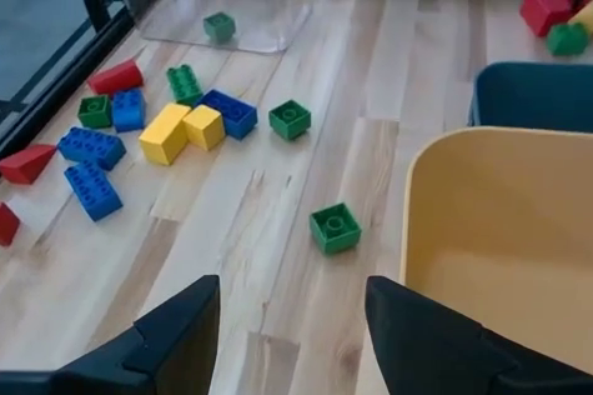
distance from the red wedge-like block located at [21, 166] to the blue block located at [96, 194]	10.0 centimeters
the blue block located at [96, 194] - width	3.2 centimeters
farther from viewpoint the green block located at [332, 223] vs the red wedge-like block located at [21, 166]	The red wedge-like block
